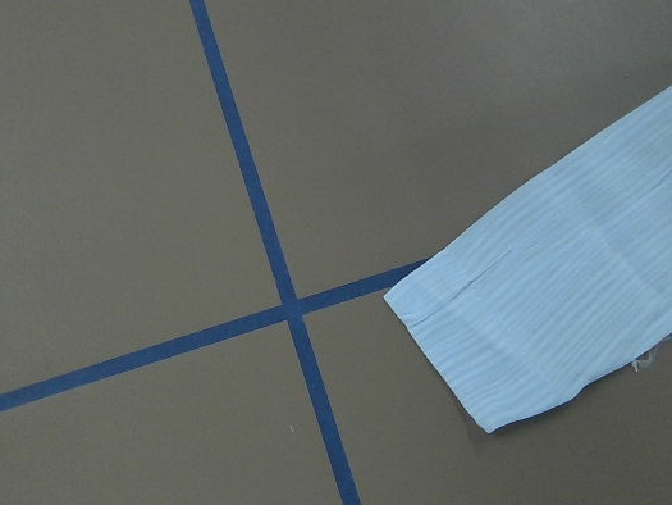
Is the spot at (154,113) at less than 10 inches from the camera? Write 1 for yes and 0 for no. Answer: 0
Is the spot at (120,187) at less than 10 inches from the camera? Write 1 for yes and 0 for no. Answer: 0
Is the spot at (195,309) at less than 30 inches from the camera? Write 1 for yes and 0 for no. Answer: 1
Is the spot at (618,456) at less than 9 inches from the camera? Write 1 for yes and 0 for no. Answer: 0
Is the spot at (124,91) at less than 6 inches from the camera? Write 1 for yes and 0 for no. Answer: 0
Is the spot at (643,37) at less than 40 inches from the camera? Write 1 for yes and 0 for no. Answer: 1
